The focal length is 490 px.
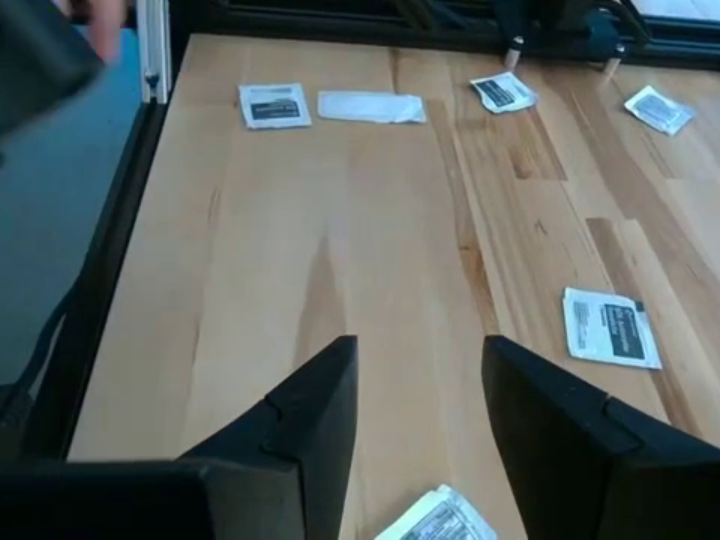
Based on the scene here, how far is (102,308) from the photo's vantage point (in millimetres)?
275

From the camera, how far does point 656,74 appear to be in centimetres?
48.5

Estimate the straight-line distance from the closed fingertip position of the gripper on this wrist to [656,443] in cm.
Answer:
5.5

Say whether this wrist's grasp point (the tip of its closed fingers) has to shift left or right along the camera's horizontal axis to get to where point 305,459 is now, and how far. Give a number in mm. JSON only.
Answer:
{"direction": "left", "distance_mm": 22}

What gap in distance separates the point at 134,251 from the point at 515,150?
0.958 feet

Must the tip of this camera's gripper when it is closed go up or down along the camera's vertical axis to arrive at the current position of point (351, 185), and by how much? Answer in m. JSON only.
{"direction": "up", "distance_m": 0.080}

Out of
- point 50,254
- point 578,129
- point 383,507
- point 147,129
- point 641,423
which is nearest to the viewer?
point 641,423

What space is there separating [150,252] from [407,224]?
0.165 m

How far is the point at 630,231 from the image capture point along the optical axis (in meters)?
0.348

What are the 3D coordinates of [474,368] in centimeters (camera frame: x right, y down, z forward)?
(6.5, 5.6, 27.3)

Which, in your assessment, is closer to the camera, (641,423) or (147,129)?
(641,423)

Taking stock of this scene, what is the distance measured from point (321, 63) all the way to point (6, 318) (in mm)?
312

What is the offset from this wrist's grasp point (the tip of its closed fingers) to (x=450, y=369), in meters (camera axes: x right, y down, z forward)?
(0.036, 0.037, 0.163)

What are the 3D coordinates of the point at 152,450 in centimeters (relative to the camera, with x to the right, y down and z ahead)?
(-9.8, 8.6, 23.4)

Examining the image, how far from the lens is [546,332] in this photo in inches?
11.47

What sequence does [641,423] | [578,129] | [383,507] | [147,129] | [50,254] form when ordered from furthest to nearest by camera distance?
[578,129], [147,129], [50,254], [383,507], [641,423]

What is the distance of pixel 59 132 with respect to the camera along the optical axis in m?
0.355

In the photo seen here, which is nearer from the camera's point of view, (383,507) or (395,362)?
(383,507)

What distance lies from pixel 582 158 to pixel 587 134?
3.5 cm

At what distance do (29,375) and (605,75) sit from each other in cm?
53.1

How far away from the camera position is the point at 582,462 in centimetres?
6.2

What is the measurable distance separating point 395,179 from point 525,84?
0.626 ft

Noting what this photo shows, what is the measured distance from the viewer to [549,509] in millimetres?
72

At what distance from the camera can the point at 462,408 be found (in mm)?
258

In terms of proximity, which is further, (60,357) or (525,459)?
(60,357)

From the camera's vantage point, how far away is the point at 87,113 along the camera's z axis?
1.212 feet

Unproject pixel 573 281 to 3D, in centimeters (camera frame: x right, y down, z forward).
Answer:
(14.2, 0.7, 31.6)
